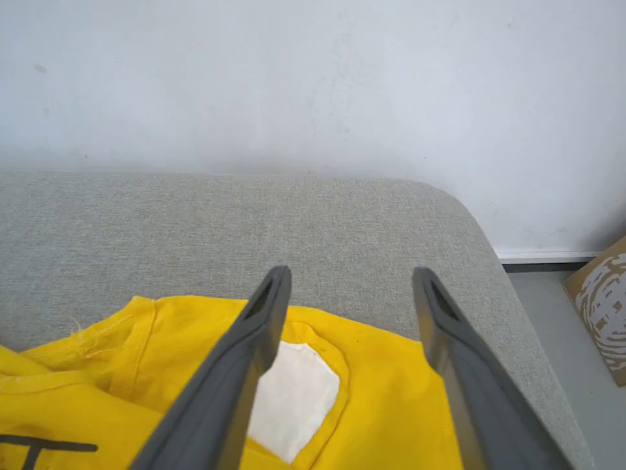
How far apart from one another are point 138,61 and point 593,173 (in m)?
0.622

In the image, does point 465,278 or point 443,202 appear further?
point 443,202

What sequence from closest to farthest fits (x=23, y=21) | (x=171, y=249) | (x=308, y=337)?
(x=308, y=337) < (x=171, y=249) < (x=23, y=21)

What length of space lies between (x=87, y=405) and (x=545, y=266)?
0.812m

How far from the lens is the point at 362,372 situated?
19.8 centimetres

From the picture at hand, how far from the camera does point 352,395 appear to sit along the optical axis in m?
0.190

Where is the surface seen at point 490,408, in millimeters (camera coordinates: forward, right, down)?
(58, 34, 33)

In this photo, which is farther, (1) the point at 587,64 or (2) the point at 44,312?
(1) the point at 587,64

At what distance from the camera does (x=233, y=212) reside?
0.946ft

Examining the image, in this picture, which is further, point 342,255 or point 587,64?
point 587,64

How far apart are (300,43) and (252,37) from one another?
4.4cm

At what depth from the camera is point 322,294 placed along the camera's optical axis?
0.239 m

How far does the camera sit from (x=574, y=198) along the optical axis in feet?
1.629

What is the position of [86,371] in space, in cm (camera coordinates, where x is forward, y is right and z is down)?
(18.5, -12.2, 7.4)

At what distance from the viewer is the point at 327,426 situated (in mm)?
181

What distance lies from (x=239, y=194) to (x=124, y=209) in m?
0.092

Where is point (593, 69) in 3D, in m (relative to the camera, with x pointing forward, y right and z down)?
(0.315, 0.312, -0.185)

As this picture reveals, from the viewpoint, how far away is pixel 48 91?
1.115 feet

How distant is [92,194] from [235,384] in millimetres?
286

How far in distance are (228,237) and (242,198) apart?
0.166 ft

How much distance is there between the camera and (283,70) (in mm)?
324

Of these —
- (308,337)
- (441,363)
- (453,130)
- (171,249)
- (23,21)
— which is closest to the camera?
(441,363)

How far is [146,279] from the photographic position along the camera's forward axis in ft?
0.770
